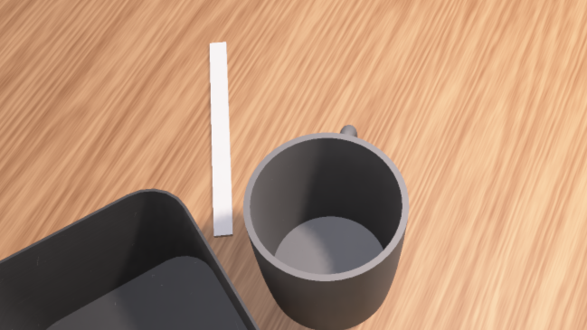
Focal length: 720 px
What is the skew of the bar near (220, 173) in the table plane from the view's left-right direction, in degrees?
86°
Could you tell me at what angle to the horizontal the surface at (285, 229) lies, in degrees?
85°
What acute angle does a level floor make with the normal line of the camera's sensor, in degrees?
60°
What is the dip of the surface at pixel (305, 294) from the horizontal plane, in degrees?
90°
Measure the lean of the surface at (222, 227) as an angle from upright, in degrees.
90°
